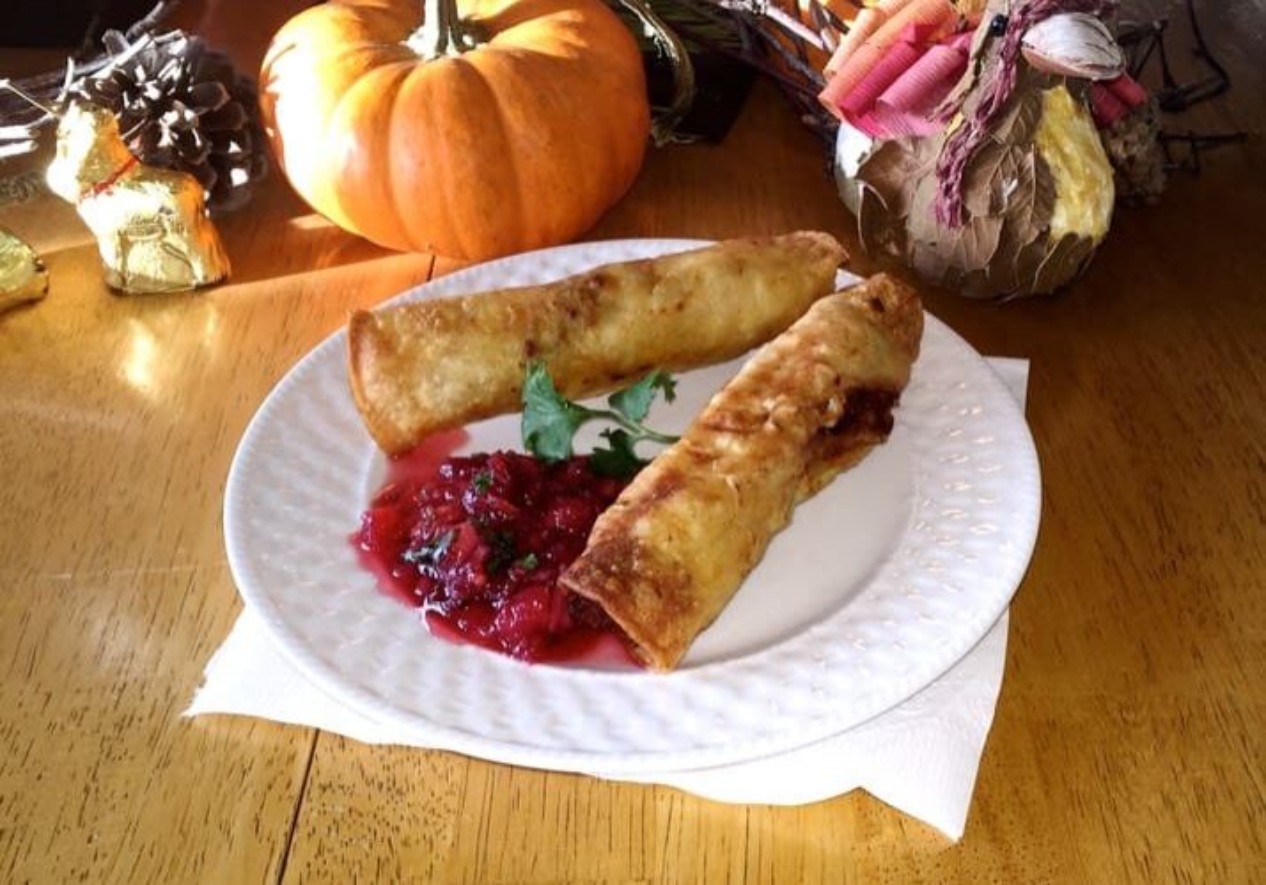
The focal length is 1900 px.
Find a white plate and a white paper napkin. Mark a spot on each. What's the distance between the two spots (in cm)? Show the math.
White plate: at (750, 665), depth ≈ 45.2 cm
White paper napkin: at (844, 763), depth ≈ 44.5 cm
Offset across the image ≈ 3.1 cm
Depth offset = 45.2 − 44.5 = 0.7 cm
Distance = √(offset across the image² + depth offset²) = √(3.1² + 0.7²) = 3.2 cm
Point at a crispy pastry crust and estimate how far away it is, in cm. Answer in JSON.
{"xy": [578, 332], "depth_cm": 52.5}
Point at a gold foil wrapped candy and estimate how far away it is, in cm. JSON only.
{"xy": [135, 208], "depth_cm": 57.5}
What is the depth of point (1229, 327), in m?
0.579
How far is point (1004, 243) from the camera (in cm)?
55.2
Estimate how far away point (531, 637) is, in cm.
45.8
